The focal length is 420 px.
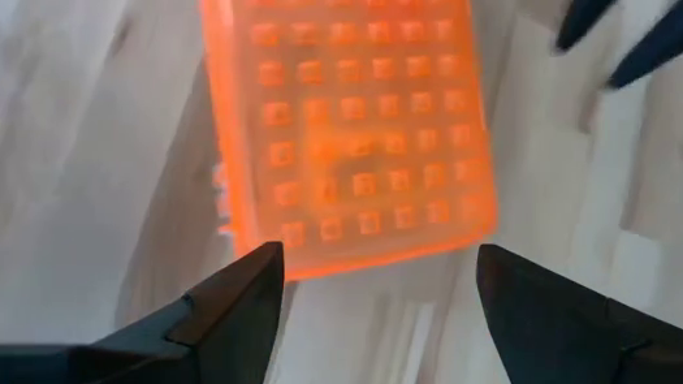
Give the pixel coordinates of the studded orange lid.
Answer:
(348,98)

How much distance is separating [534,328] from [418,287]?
18.4 centimetres

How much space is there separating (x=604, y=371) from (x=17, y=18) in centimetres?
27.2

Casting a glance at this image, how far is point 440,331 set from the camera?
262 mm

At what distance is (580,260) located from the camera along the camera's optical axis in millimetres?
295

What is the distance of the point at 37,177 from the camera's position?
0.21 m

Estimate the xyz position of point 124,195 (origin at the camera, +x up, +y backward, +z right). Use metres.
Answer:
(-0.002, -0.218, -0.112)

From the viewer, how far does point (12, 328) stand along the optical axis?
20.2 centimetres

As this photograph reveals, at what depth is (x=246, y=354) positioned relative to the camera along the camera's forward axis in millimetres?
78

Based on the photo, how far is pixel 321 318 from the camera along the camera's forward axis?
0.797 ft

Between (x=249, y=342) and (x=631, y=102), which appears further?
(x=631, y=102)

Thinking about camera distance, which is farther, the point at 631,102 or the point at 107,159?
the point at 631,102

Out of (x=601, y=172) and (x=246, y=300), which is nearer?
(x=246, y=300)

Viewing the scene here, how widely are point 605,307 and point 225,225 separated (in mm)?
193

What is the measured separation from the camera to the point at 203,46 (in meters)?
0.23

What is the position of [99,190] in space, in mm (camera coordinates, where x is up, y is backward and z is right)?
(1, -215, -123)

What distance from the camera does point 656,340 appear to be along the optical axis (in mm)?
59

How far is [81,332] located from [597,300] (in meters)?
0.23
